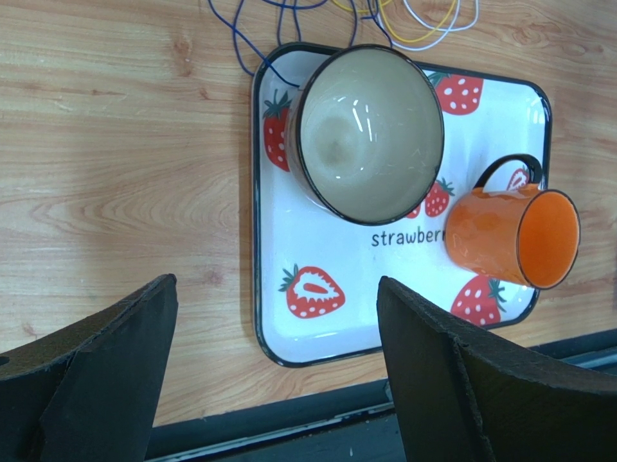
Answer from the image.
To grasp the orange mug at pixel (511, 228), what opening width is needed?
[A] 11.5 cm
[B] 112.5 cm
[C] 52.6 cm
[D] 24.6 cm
A
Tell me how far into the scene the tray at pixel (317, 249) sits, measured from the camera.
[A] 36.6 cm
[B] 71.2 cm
A
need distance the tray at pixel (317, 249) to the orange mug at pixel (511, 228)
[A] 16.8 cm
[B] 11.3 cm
A
